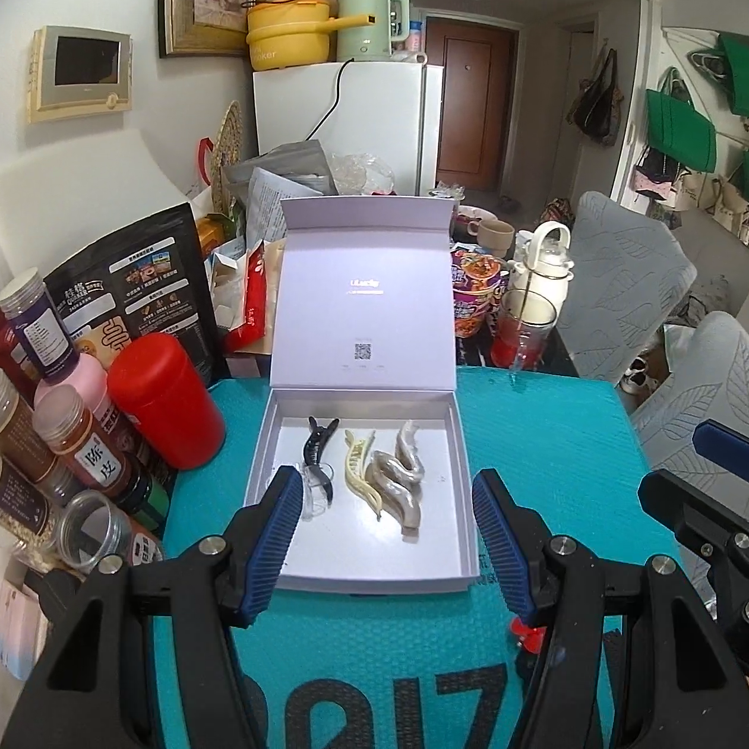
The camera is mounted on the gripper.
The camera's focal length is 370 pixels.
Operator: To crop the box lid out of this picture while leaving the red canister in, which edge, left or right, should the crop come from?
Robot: right
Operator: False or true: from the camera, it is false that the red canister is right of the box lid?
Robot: true
